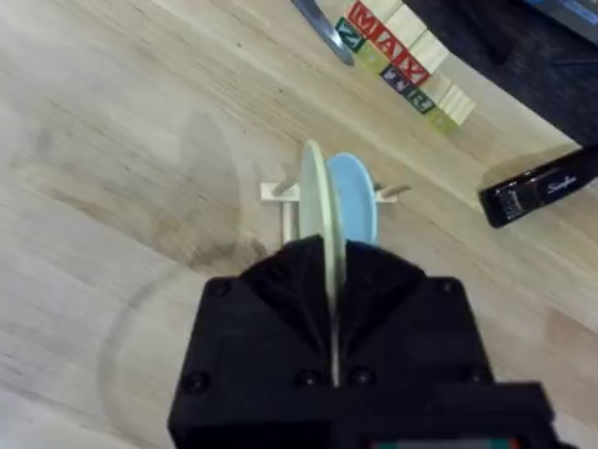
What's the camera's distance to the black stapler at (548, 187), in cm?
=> 39.9
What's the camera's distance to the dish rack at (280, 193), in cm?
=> 38.4
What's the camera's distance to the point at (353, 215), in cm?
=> 32.8
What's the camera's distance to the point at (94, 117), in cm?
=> 37.8
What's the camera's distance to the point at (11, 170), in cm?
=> 36.2
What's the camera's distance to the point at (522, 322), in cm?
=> 45.2
